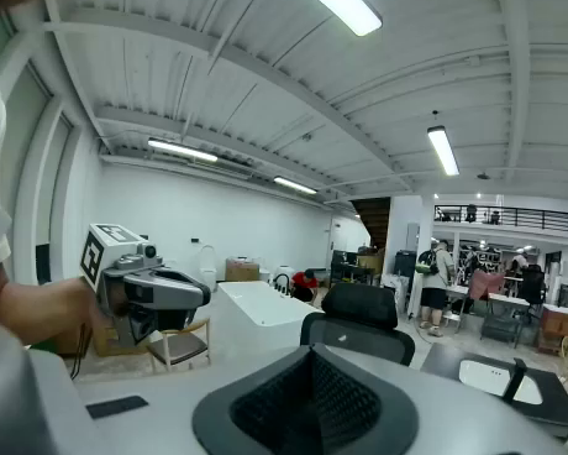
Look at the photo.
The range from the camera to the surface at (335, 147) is 2.992 meters.
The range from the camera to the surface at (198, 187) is 4.286 meters.
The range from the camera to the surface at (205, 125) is 2.786 meters.
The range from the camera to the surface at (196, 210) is 4.284 meters.
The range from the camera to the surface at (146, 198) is 3.700 meters.
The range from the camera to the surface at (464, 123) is 1.458 meters.
